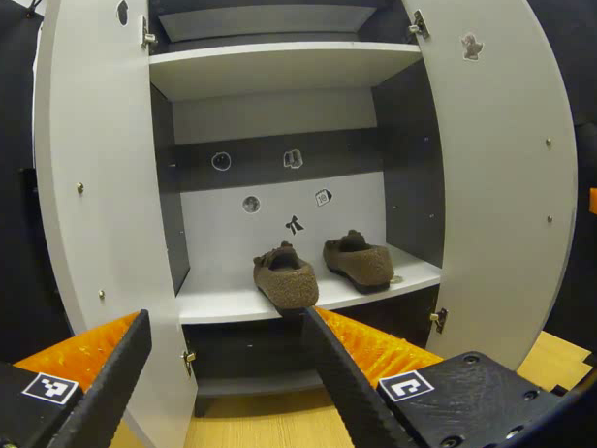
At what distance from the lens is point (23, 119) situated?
2.203ft

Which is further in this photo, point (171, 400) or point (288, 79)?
point (288, 79)

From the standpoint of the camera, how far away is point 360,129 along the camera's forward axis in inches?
27.77

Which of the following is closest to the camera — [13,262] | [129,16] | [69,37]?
[69,37]

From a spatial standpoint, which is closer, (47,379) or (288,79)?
(47,379)

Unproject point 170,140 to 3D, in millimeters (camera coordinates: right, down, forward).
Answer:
(-260, -192, 570)

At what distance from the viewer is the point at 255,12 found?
0.498 meters

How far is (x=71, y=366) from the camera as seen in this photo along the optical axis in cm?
7.9

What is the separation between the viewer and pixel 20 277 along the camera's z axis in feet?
2.243

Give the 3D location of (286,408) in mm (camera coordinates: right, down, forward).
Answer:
(0, 439, 541)

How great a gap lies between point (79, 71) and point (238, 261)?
0.592m

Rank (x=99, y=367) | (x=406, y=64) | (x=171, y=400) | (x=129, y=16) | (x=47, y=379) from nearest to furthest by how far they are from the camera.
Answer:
1. (x=47, y=379)
2. (x=99, y=367)
3. (x=129, y=16)
4. (x=171, y=400)
5. (x=406, y=64)

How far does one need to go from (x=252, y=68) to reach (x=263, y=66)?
2.1 centimetres

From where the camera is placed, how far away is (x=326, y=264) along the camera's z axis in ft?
2.236

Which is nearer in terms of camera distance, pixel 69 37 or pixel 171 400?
pixel 69 37

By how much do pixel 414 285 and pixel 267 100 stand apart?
0.535m

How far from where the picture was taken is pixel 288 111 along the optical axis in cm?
66.3

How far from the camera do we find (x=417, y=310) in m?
0.608

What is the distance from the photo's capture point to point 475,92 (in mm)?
377

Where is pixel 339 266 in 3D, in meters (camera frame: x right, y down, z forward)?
(0.078, 0.090, 0.574)

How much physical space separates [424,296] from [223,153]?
556 mm

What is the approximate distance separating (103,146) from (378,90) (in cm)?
64.5

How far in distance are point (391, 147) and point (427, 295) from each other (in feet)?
1.235
